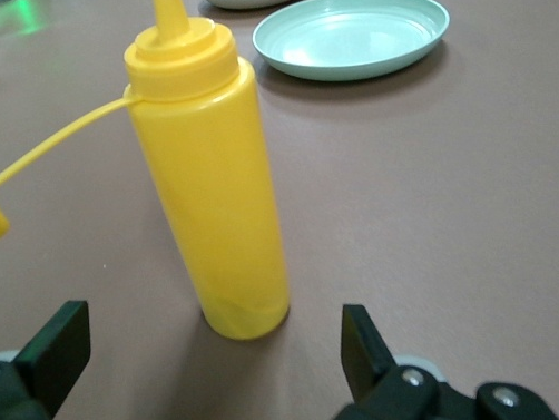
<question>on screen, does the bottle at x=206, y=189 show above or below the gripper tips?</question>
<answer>Above</answer>
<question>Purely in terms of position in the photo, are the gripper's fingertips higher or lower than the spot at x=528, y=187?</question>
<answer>Lower</answer>
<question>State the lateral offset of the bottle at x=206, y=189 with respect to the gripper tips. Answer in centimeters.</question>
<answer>Left by 0.4 centimeters</answer>
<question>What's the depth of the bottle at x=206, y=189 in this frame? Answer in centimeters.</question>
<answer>Roughly 15.2 centimeters</answer>
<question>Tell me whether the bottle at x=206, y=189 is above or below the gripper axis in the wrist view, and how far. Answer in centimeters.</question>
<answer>Up by 4.9 centimeters</answer>
